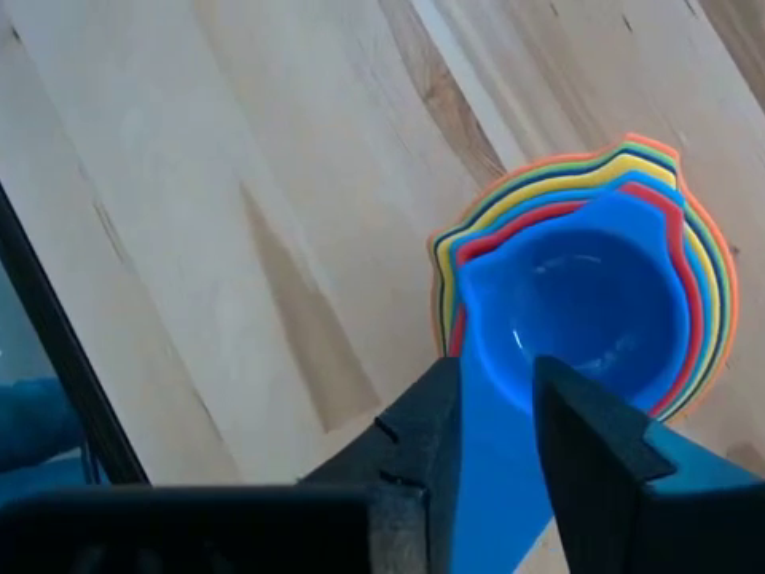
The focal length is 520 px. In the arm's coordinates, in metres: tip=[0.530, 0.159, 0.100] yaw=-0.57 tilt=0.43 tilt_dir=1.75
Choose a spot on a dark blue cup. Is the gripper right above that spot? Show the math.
Dark blue cup: pixel (579, 319)
Spot straight below the gripper: (526, 354)
Gap right in the image ≈ 0.013 m
Gap up in the image ≈ 0.009 m
Image right, in the arm's axes = (cos(yaw), sin(yaw)) = (cos(-0.57), sin(-0.57)) = (0.842, -0.540)
Image up, in the arm's axes = (-sin(yaw), cos(yaw)) = (0.540, 0.842)
Move = gap right × image right + gap up × image up = 0.013 × (0.842, -0.540) + 0.009 × (0.540, 0.842) = (0.016, 0.001) m
Target = tip + move = (0.530, 0.159) + (0.016, 0.001) = (0.546, 0.160) m
Distance to move = √(0.016² + 0.001²) = 0.016 m
Lined up (within 0.02 m)? 0.016 < 0.02, so yes
